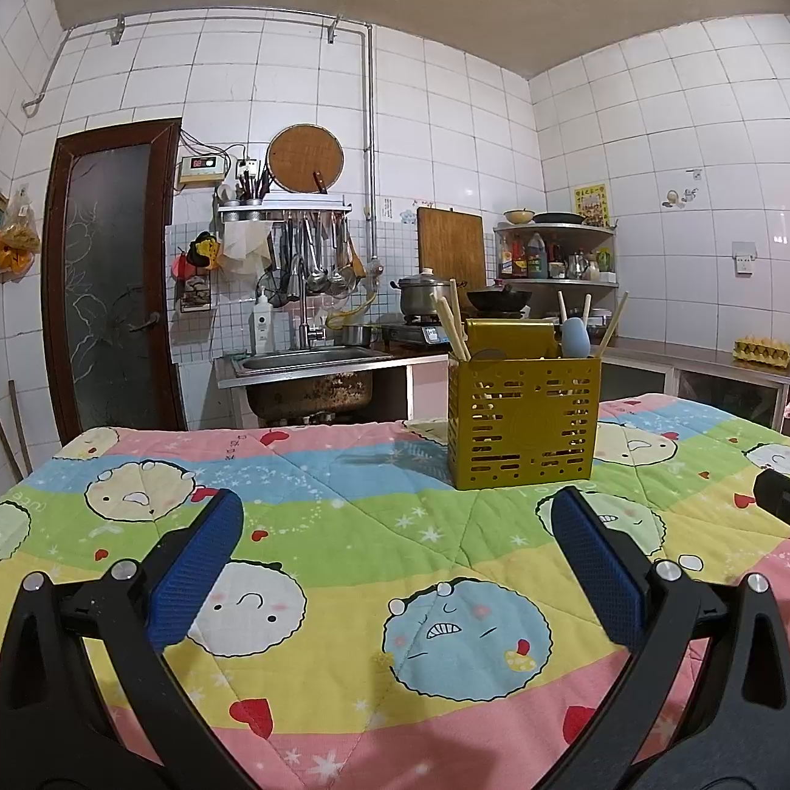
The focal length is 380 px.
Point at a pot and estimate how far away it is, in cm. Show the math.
Location: (420, 289)
Edges: (399, 303), (451, 284)
Span in pixels = √((451 − 399)² + (303 − 284)²) = 55 px
Physical span ≈ 22.3 cm
Distance = focal length × physical span ÷ span in pixels = 380 × 22.3 ÷ 55 = 154.1 cm
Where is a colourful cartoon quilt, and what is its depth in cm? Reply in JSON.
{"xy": [393, 629], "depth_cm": 18.7}
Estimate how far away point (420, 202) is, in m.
1.80
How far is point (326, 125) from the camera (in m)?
1.49
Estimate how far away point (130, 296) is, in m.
1.27
